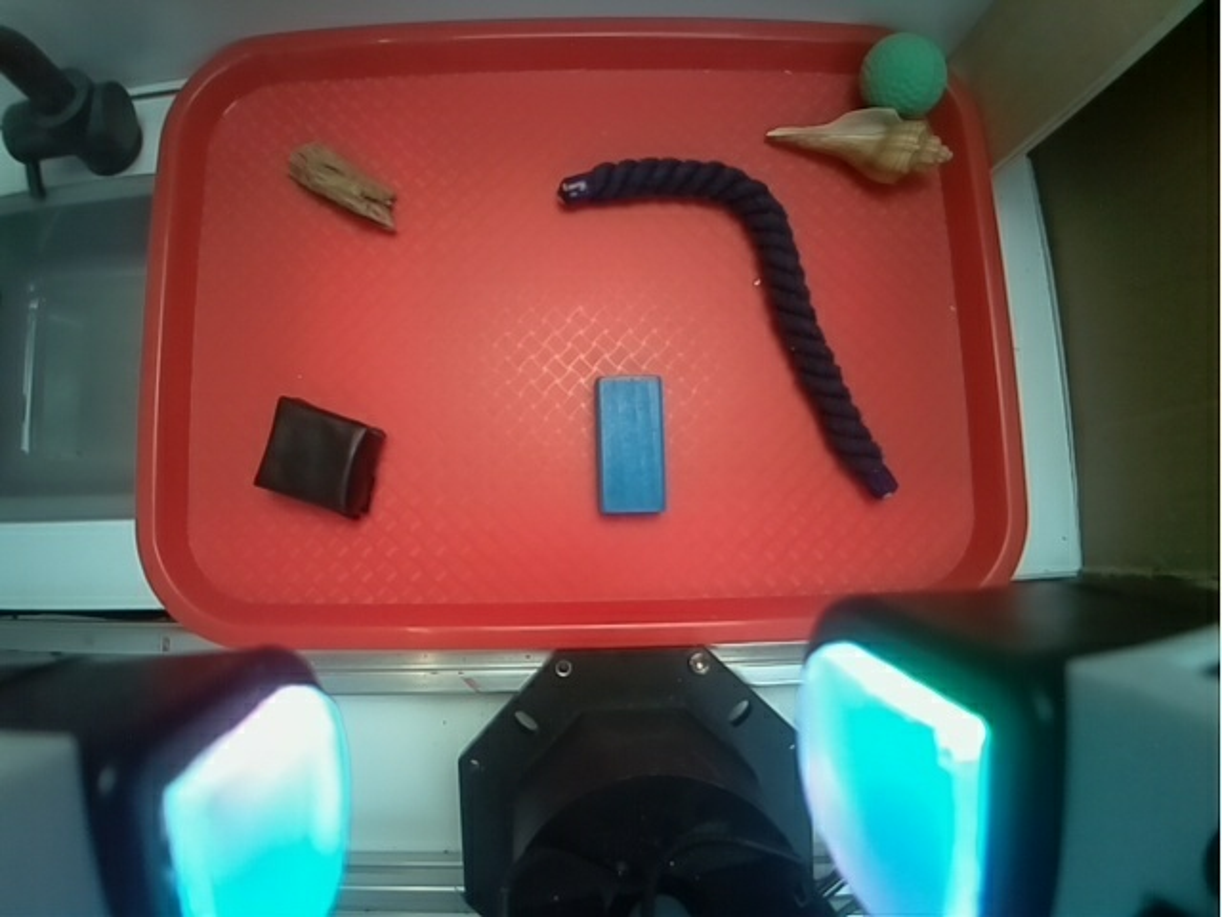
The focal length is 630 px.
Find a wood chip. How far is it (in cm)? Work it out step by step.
Location: (344, 186)
Endpoints: (293, 154), (391, 213)
Apparent span = sqrt((391 - 293)^2 + (213 - 154)^2) = 114 px
True span ≈ 5.6 cm
Depth = focal length * true span / apparent span = 630 * 5.6 / 114 = 30.9 cm
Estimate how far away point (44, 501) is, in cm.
29.1
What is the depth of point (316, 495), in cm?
27.3
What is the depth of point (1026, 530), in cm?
28.3
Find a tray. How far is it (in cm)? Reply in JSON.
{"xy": [573, 574], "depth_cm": 28.8}
